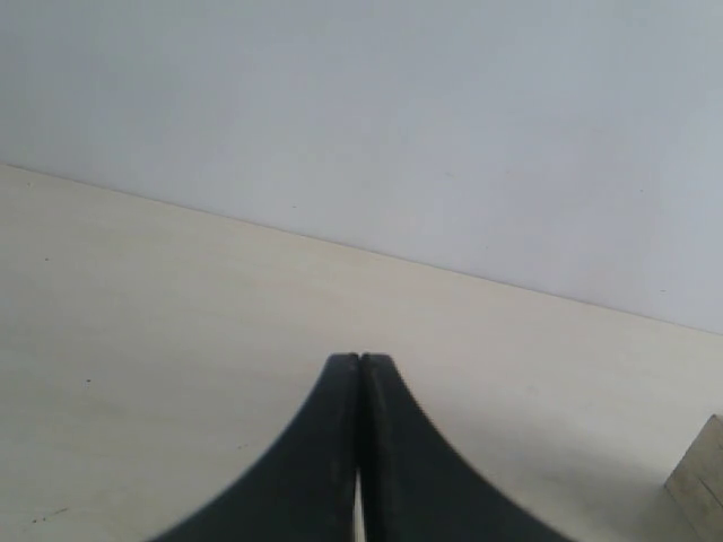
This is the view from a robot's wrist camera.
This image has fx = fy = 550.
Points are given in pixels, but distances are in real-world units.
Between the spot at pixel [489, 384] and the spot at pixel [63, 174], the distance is 552 mm.
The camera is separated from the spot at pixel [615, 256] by 718 mm.
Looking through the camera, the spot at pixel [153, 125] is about 651 mm away.
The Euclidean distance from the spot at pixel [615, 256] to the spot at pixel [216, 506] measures 739 mm.
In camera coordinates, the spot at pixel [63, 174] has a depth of 683 mm.
